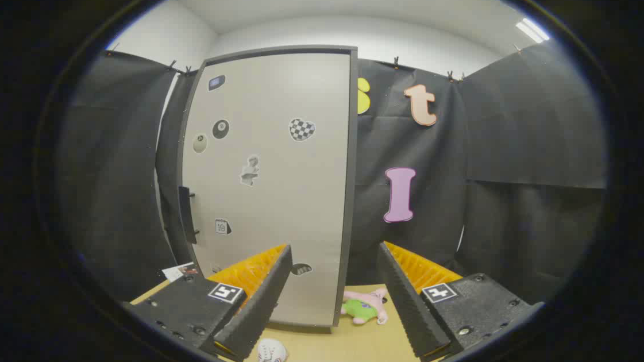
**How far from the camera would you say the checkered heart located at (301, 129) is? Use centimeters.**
38.3 centimeters

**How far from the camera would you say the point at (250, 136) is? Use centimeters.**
38.7 centimeters

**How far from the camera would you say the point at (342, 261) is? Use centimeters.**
39.4 centimeters

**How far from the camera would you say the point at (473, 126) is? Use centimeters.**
65.7 centimeters

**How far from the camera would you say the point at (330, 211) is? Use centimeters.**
39.0 centimeters

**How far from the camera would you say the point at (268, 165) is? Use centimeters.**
38.8 centimeters

